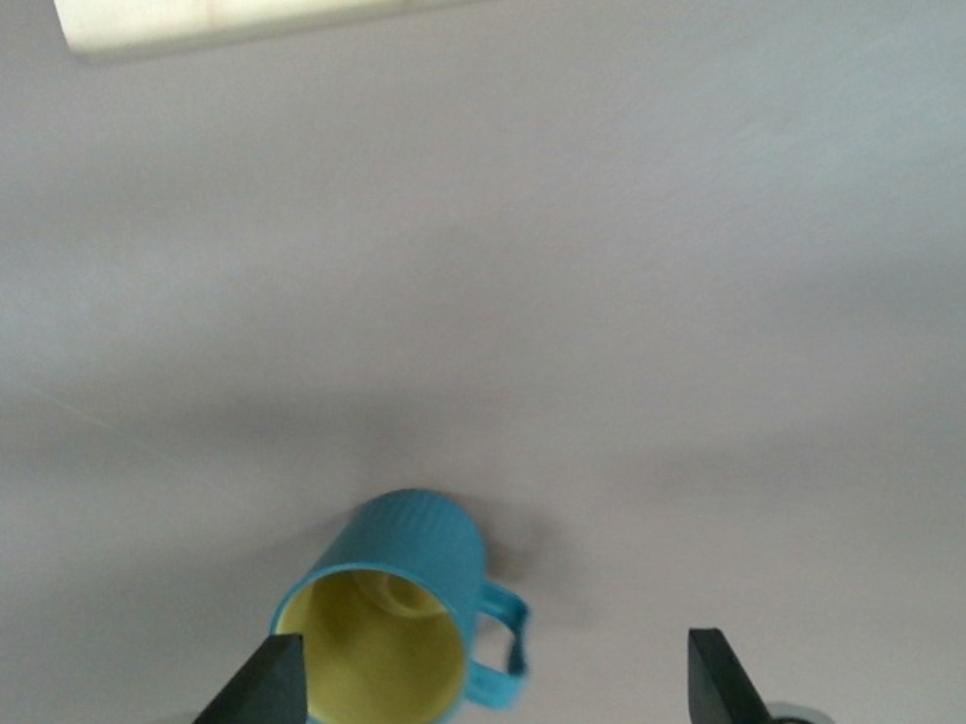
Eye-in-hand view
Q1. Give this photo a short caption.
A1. Blue mug beside a gripper

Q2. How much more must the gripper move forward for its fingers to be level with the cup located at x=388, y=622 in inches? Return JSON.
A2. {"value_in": 5.8}

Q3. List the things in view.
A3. A mug, two dark gripper fingers, part of a pale cream object and a grey surface.

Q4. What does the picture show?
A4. A blue mug with a yellow inside sits on a plain grey surface near the dark fingers of a gripper, with the edge of a pale object at the top.

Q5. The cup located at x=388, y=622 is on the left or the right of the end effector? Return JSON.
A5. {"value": "left"}

